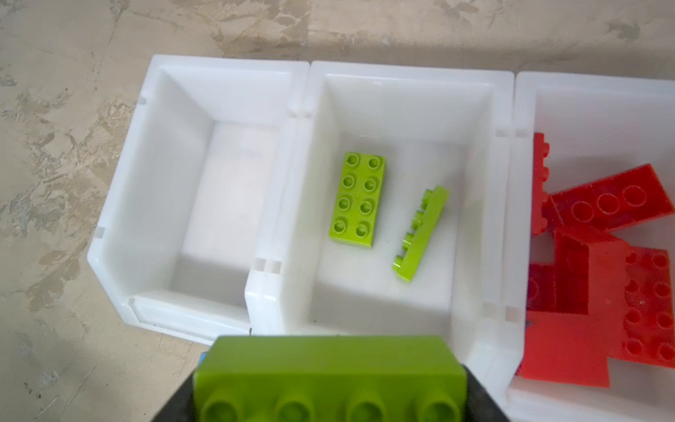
The camera sees the surface at (574, 417) at a depth of 7.2 in.
The distance separating the surface at (390, 233) and the surface at (574, 417) is roughly 5.5 in.
The surface at (357, 65) has a depth from the camera of 8.2 in.
The range from the camera to the surface at (14, 244) is 12.6 in.
Along the camera's viewing axis, the surface at (16, 55) is 14.9 in out.
Measured from the camera, the surface at (452, 210) is 10.0 in away.
